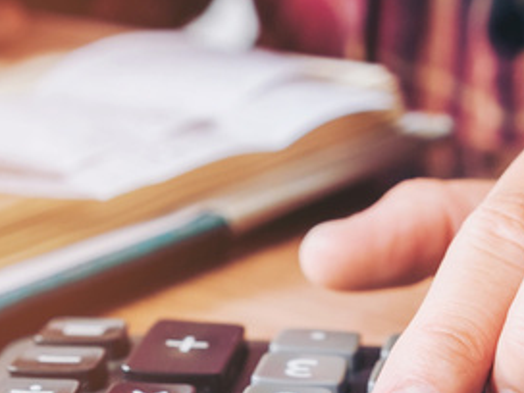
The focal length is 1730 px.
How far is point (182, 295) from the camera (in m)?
0.331
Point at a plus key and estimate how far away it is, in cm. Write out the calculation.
Pixel: (187, 355)
Opposite edges: (128, 357), (241, 353)
Apparent size = √((241 - 128)² + (357 - 353)²) = 113 px
Real size ≈ 1.8 cm
Distance from the camera = focal length · real size / apparent size = 1730 · 1.8 / 113 = 27.6 cm
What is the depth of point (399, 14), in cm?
50.2
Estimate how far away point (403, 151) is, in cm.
39.3
